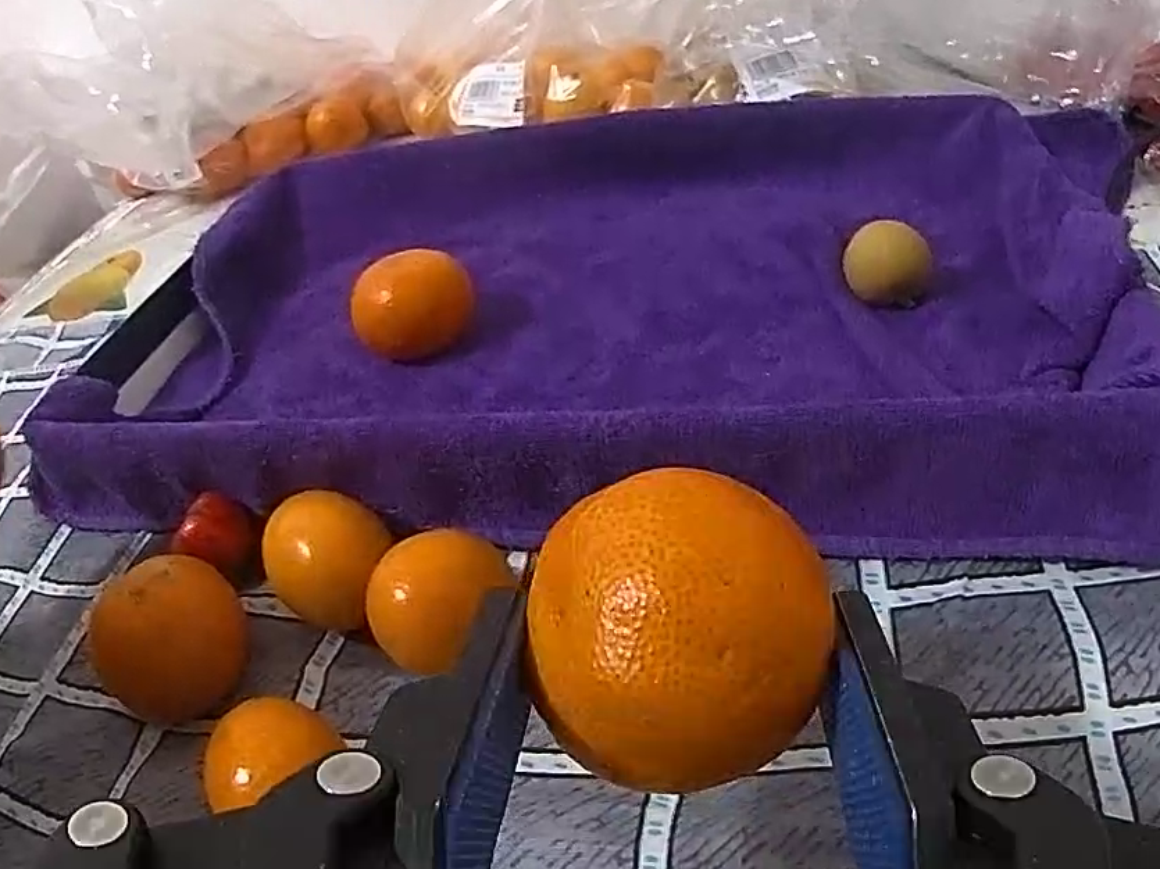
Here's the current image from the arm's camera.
(1) If crop_x is updated from the small greenish fruit @ (x=885, y=260)'s center x to the small red fruit @ (x=216, y=526)'s center x, does the crop move toward the right or left?
Solution: Left
(2) If the small greenish fruit @ (x=885, y=260) were shoved sideways into the small red fruit @ (x=216, y=526), which side of the small greenish fruit @ (x=885, y=260) would take the hit, left or right, as the camera sees it?
Solution: Left
